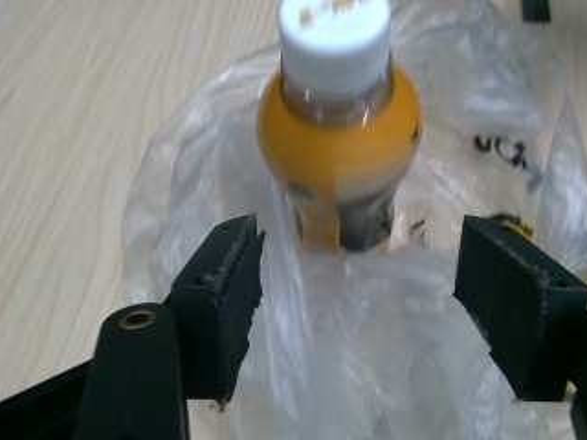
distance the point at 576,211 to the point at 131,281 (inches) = 10.0
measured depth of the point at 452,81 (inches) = 8.8
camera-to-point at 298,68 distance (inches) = 4.1
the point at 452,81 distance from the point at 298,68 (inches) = 6.1
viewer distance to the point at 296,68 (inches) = 4.2
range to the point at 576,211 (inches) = 7.6
